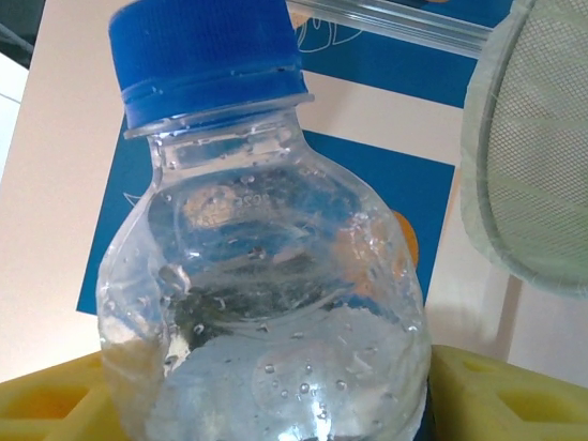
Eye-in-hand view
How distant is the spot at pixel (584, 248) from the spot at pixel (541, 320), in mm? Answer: 425 millimetres.
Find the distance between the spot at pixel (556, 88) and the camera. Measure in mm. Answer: 332 millimetres.
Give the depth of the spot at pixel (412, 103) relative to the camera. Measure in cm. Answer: 77.6 centimetres.
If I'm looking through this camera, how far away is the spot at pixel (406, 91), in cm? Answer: 77.5 centimetres.
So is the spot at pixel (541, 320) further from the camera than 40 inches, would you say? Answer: No.
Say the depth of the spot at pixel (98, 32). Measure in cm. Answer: 74.7 centimetres.
